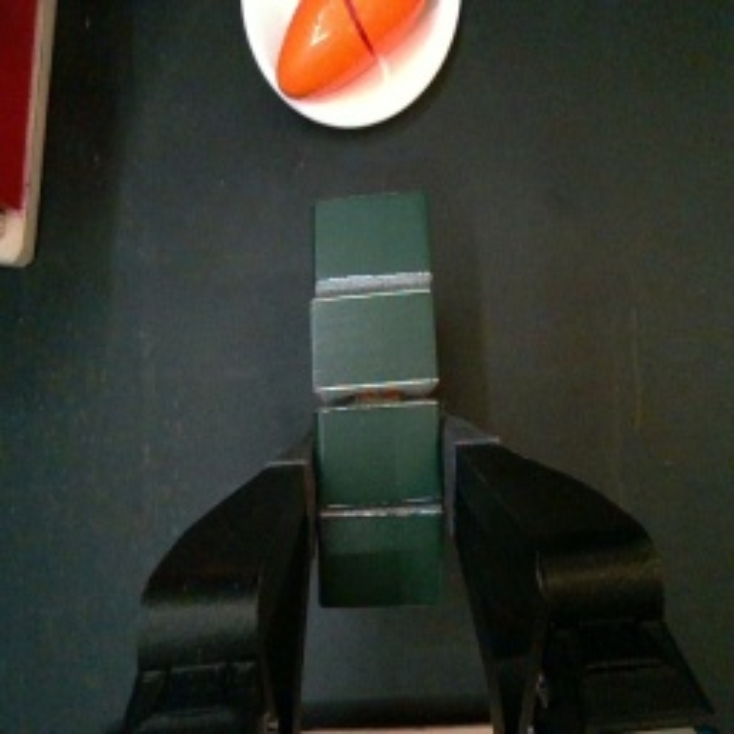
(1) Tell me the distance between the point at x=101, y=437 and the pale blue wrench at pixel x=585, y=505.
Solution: not in view
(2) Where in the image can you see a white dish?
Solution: x=379, y=98
